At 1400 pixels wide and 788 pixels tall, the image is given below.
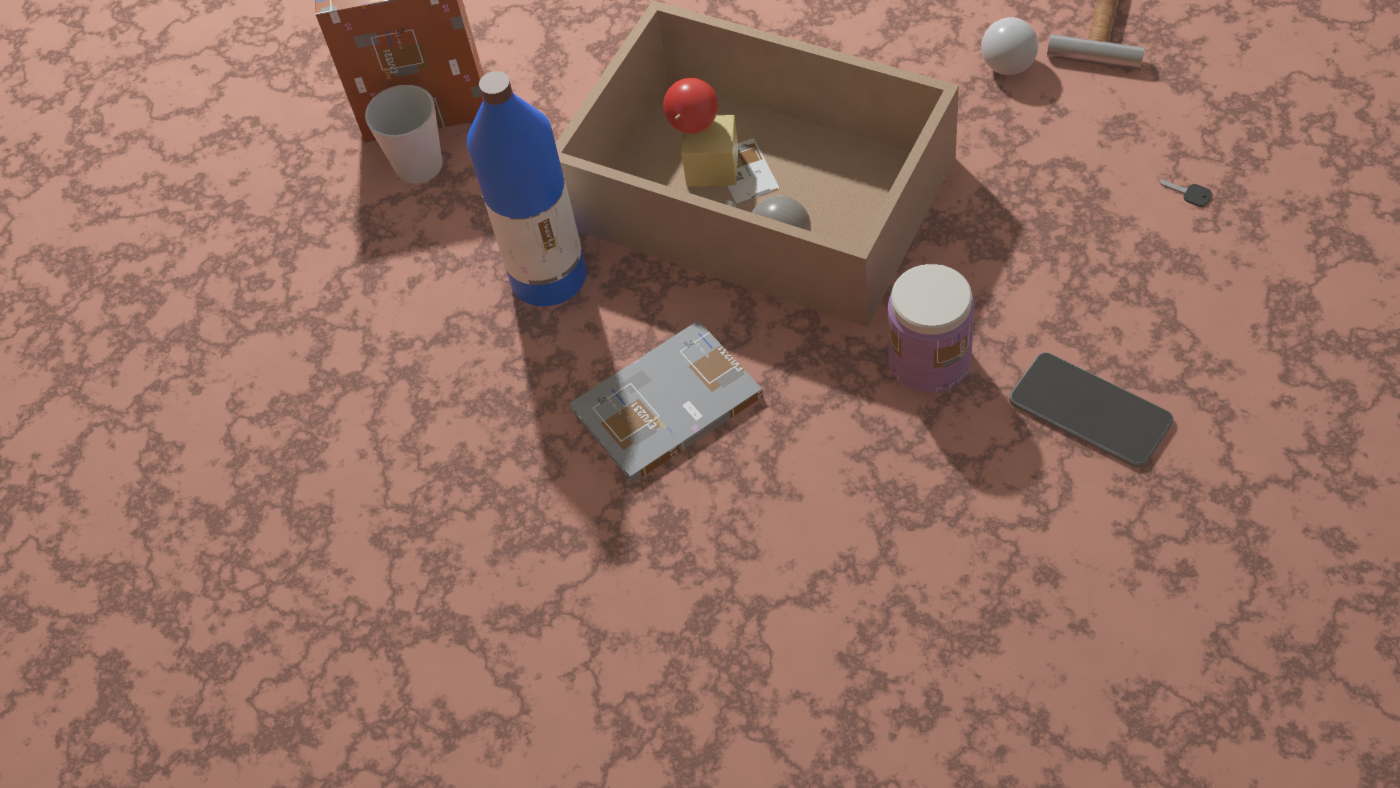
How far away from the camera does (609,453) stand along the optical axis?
5.820ft

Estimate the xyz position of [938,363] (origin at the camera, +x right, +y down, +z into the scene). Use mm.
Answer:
(244, -31, 1727)

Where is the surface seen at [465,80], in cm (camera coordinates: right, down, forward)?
(-27.8, -37.1, 199.9)

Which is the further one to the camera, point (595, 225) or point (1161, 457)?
point (595, 225)

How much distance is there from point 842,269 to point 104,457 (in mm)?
824

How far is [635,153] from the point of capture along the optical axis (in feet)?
6.562

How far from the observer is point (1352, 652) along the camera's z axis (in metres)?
1.575

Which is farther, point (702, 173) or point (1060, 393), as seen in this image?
point (702, 173)

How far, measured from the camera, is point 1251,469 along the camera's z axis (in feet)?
5.550

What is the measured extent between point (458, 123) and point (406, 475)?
1.627 ft

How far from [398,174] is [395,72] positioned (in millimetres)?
120

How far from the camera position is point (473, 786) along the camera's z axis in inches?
62.43

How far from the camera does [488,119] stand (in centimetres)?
167.7

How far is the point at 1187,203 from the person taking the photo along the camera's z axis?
6.180 feet

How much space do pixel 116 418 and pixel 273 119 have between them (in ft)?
1.472

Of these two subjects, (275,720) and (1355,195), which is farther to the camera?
(1355,195)

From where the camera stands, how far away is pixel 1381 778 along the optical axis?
4.946 ft
